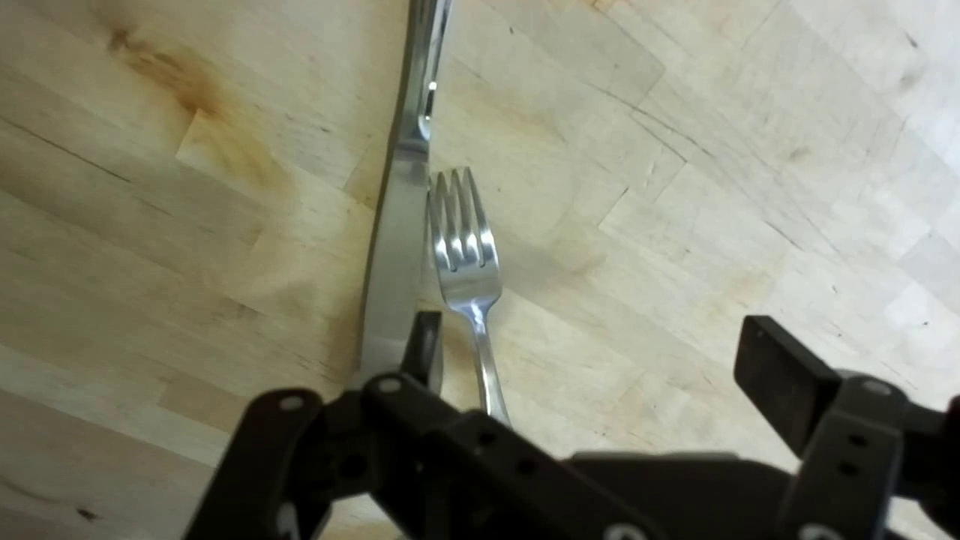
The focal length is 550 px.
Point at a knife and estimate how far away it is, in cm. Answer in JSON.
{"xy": [397, 247], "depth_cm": 24.1}
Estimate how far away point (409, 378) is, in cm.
11.8
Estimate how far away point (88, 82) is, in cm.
20.3
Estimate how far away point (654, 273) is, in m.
0.27
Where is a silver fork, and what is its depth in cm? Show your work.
Pixel: (472, 280)
Edges: (444, 303), (502, 290)
Apparent size = √((502 - 444)² + (303 - 290)²) = 59 px
Real size ≈ 2.7 cm
Distance = focal length · real size / apparent size = 550 · 2.7 / 59 = 25.2 cm
